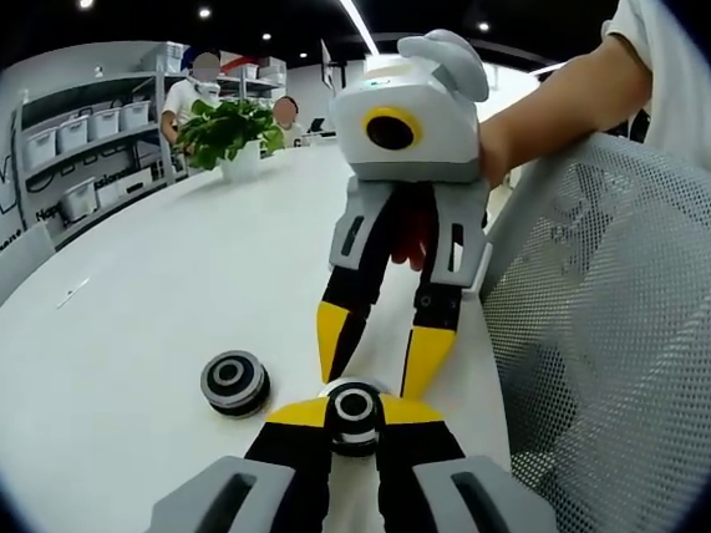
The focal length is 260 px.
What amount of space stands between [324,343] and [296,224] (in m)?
0.267

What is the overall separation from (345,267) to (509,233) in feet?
0.619

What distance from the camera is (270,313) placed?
8.27 inches

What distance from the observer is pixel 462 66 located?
3.53 inches

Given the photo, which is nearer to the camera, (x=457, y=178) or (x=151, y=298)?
(x=457, y=178)

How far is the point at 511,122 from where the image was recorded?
0.186m

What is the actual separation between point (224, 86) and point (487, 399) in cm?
410.7

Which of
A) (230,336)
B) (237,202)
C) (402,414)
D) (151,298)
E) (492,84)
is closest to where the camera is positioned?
(402,414)

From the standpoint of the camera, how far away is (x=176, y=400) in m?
0.130

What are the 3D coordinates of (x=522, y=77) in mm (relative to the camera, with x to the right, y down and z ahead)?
(3642, -4285, 3839)

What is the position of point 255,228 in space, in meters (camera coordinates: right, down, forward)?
(-0.153, -0.059, 0.382)

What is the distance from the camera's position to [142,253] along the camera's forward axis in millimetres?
340

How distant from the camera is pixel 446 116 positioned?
9.9 centimetres

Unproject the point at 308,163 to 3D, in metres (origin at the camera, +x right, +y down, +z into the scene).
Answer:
(-0.185, -0.400, 0.961)

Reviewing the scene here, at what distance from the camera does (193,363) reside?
6.30 inches

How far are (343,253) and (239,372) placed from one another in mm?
94

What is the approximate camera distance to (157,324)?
0.194 m

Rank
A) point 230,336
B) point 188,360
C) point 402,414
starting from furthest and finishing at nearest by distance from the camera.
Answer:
point 230,336 > point 188,360 > point 402,414

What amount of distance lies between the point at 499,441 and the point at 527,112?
0.878ft

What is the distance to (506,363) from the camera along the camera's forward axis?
173mm

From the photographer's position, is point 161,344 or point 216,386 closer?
point 216,386

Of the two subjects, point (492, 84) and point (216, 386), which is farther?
point (492, 84)
